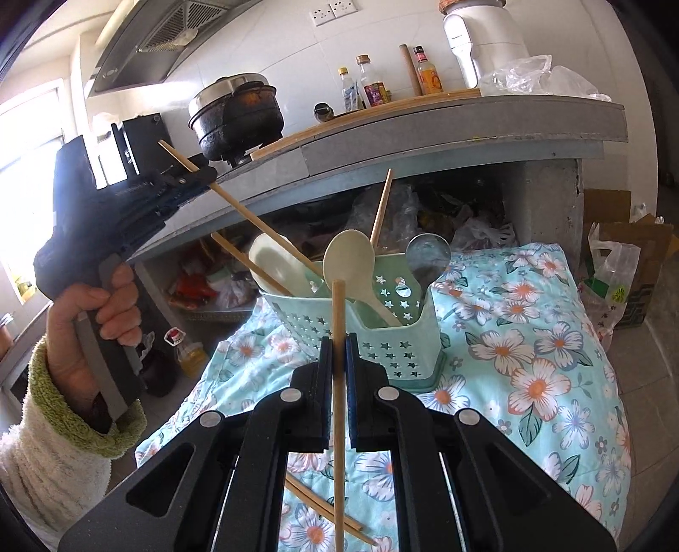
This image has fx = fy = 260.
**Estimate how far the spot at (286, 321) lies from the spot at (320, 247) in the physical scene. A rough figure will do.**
The distance is about 0.62m.

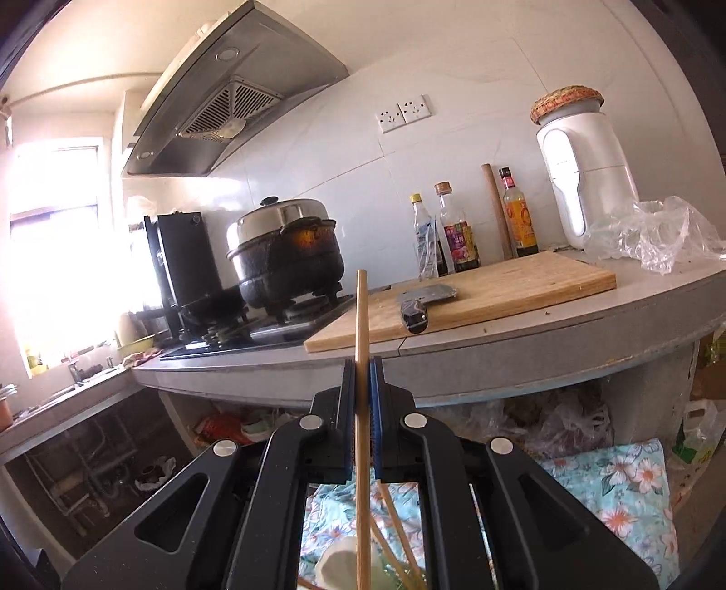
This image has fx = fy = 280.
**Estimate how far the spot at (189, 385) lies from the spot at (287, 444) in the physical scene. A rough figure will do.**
The distance is about 0.68m.

